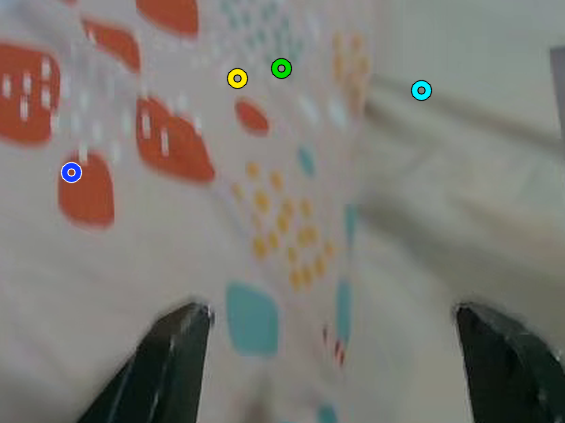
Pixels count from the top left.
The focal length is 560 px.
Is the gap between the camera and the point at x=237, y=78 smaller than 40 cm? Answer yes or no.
Yes.
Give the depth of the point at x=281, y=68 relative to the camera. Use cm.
28.3 cm.
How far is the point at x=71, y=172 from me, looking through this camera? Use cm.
19.2 cm.
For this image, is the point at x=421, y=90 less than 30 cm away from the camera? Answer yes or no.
No.
